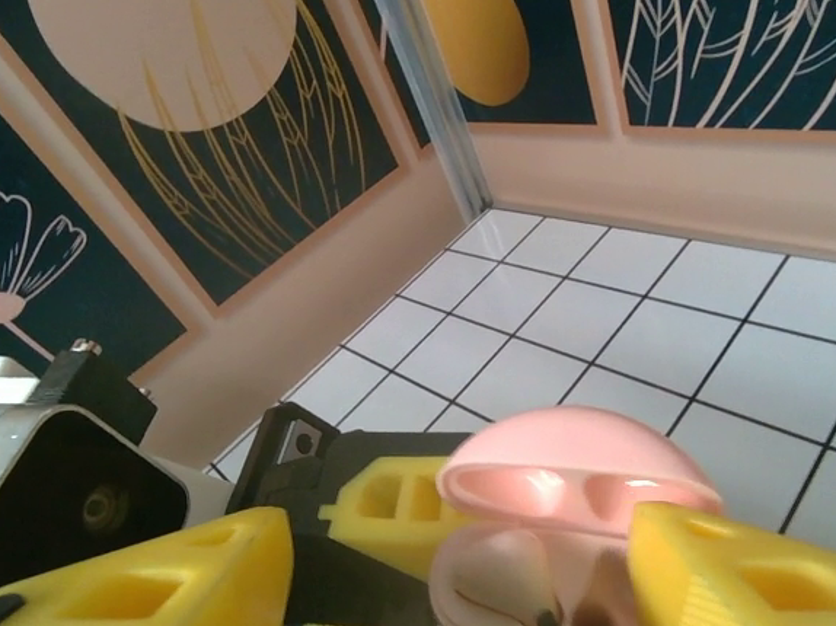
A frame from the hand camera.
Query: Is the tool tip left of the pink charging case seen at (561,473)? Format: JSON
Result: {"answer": true}
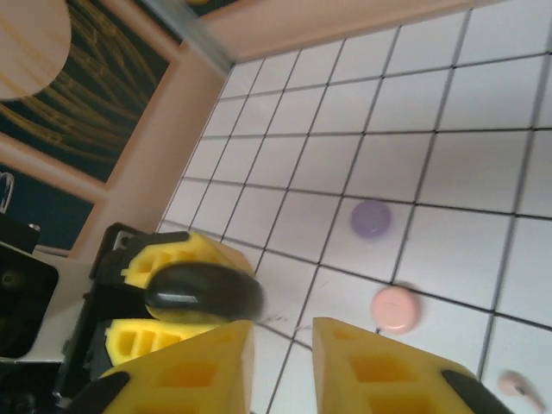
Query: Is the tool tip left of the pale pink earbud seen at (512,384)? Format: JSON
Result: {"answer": true}
